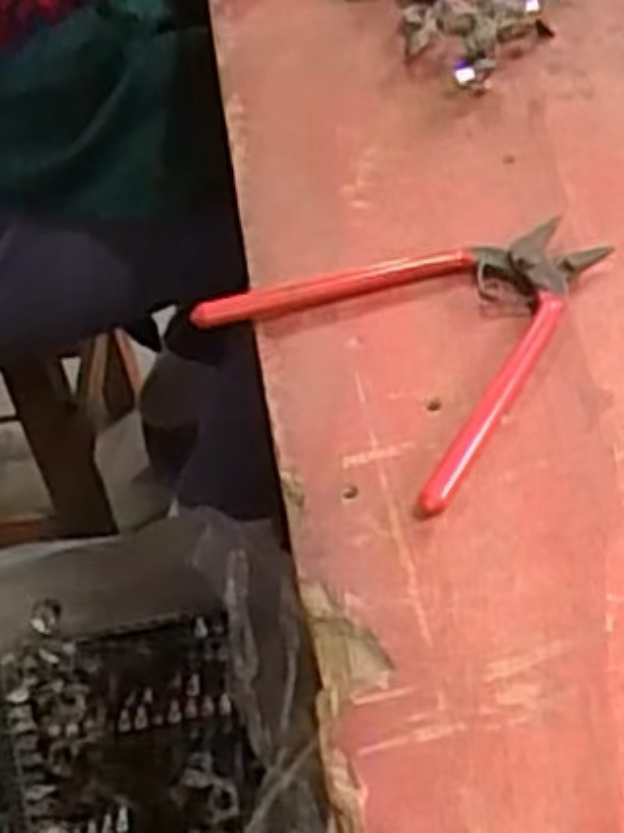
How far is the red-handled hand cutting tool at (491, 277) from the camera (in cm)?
44.1
